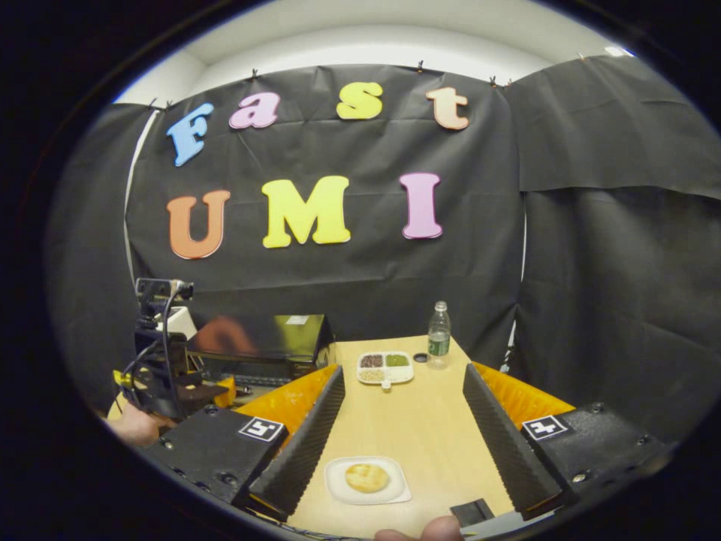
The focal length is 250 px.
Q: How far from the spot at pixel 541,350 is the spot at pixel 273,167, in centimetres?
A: 137.7
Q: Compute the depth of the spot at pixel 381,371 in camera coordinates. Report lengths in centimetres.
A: 56.5
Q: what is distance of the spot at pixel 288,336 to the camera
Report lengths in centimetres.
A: 48.9
